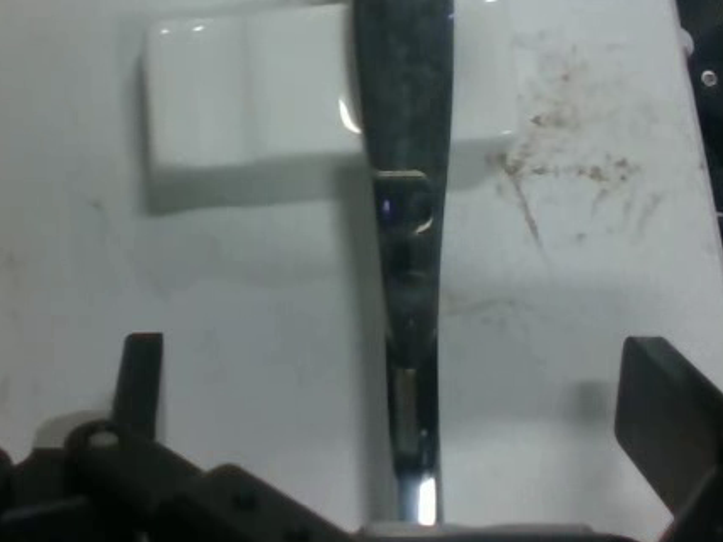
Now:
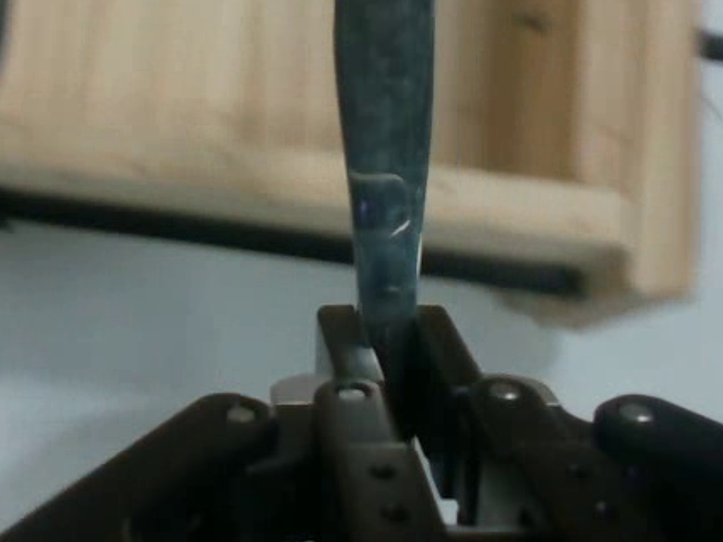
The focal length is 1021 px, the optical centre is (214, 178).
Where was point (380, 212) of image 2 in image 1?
moved
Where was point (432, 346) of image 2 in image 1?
on the gripper
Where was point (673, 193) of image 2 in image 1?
out of view
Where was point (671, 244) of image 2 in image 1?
out of view
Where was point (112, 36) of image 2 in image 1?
out of view
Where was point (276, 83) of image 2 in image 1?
out of view
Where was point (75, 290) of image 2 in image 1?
out of view
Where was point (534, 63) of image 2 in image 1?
out of view
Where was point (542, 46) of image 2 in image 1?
out of view
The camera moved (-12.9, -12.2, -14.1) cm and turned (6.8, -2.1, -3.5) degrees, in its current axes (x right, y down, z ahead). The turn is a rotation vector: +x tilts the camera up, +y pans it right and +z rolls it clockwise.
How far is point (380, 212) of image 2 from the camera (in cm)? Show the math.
In image 1: it moved, so can't triangulate
Depth: about 17.2 cm
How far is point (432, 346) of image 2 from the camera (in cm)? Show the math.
In image 1: it moves with the camera, so can't triangulate
Depth: about 15.9 cm
